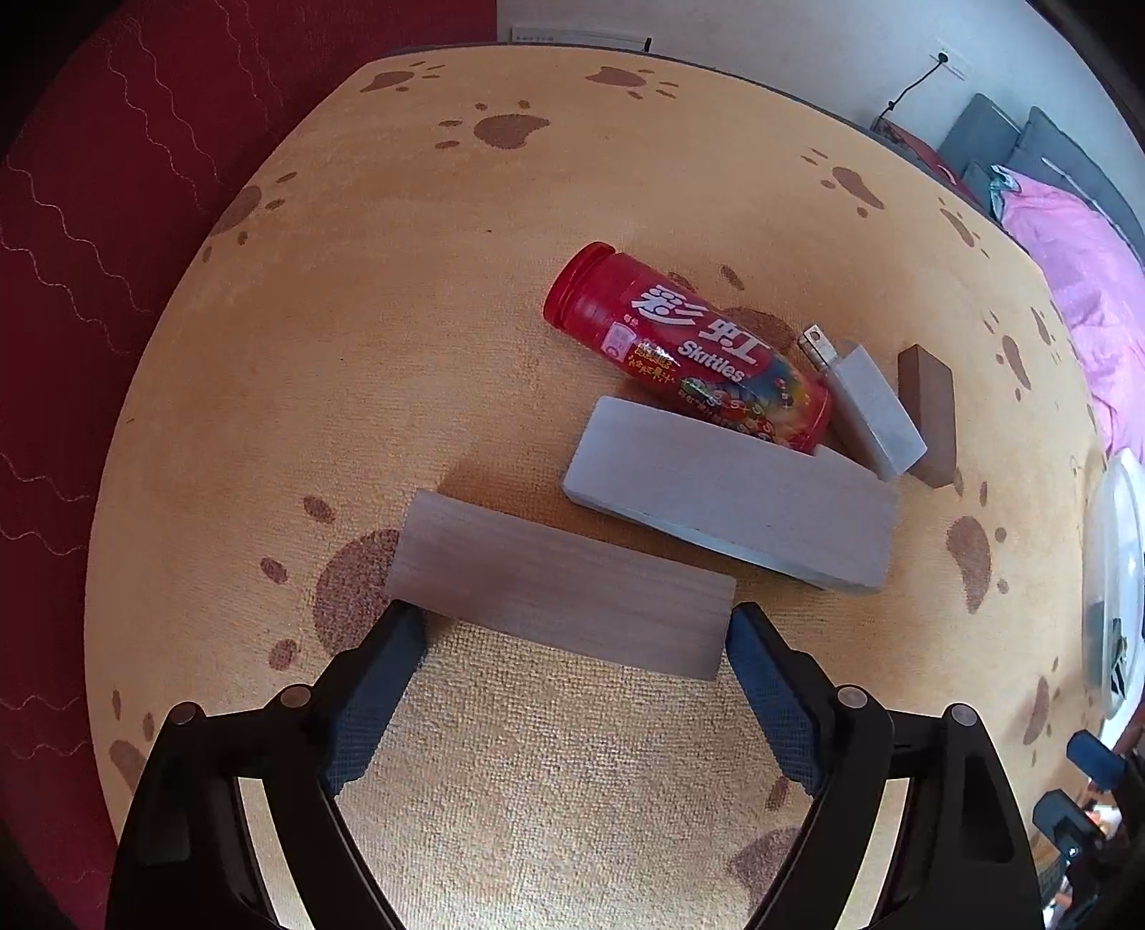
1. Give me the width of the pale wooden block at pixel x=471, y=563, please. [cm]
2.8 cm
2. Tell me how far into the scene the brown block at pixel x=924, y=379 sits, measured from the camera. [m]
0.140 m
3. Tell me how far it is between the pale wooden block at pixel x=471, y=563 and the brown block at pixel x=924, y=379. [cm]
18.9 cm
